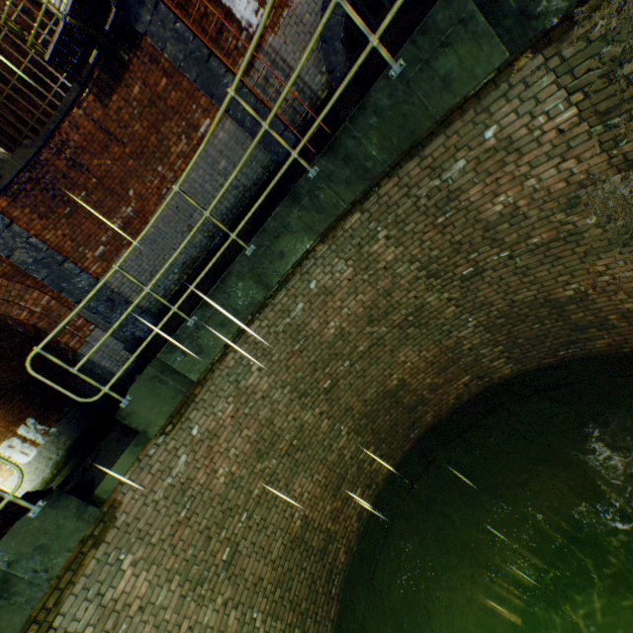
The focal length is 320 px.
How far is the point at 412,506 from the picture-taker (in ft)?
22.1

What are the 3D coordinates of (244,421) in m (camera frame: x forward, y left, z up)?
(5.52, 1.25, -1.84)

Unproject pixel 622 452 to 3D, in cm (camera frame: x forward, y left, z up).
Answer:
(626, -606, -269)

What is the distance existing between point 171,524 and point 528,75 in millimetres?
6792

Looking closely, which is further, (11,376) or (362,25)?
(11,376)

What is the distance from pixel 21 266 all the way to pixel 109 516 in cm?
573

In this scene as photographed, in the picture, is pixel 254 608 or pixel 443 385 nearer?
pixel 254 608

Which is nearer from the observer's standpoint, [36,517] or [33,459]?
[36,517]

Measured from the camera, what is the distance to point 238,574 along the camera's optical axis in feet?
16.0

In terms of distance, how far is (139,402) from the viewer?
4.59 meters

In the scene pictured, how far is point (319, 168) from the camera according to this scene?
3996 millimetres

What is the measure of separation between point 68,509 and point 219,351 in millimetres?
2594

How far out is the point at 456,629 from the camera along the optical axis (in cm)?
676

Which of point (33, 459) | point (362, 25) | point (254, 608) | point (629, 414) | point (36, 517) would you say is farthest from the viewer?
point (33, 459)

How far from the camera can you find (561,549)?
26.0ft

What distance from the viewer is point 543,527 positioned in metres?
7.80

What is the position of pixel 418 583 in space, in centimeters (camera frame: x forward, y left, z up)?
(654, -211, -551)

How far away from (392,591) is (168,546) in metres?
4.51

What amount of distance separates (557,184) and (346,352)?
3775 mm

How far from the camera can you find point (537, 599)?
25.2 ft

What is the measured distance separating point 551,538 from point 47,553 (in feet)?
34.0

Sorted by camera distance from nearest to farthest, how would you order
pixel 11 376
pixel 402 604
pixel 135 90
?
pixel 402 604
pixel 135 90
pixel 11 376

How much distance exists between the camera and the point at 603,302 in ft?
13.8
